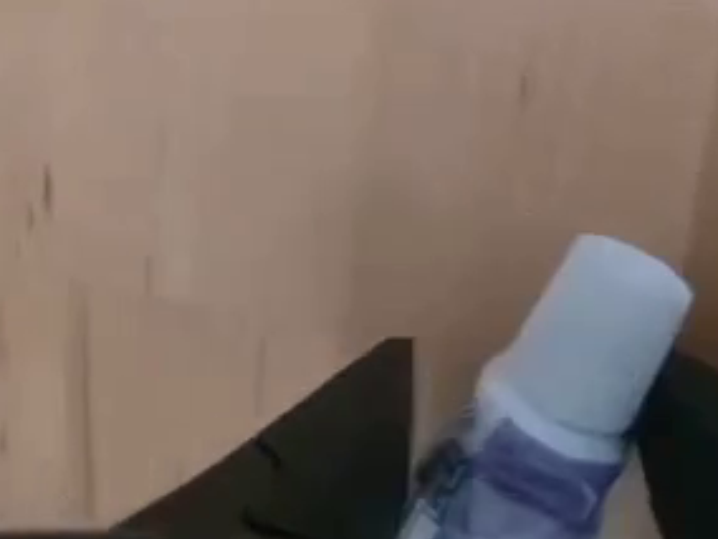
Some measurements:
how far apart the small white tube at (534, 441) and point (329, 153)
Tell me briefly.
Answer: Looks like 4.7cm.
how far apart point (61, 29) and point (59, 456)
Tell me briefly.
Answer: Looks like 6.5cm.
how far apart point (107, 117) and point (370, 155)
Tell me briefly.
Answer: Looks like 4.0cm.
how far apart point (104, 327) and point (279, 241)
Tell me briefly.
Answer: Looks like 3.2cm.
depth of the small white tube at (534, 441)
Tell me briefly.
Answer: Maybe 8.6cm.
